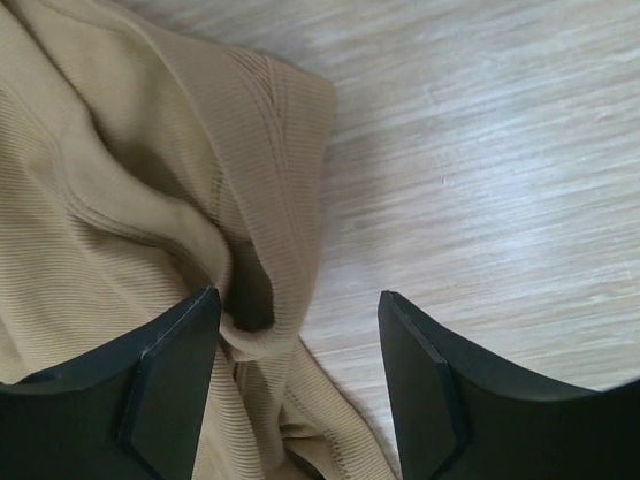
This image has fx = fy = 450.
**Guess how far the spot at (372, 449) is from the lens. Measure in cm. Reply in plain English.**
Close to 21.2 centimeters.

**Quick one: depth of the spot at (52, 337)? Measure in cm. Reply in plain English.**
Maybe 19.3 centimeters.

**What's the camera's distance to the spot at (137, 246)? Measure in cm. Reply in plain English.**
Approximately 17.9 centimeters.

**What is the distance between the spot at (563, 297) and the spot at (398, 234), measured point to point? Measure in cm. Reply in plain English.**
Estimated: 7.1 centimeters.

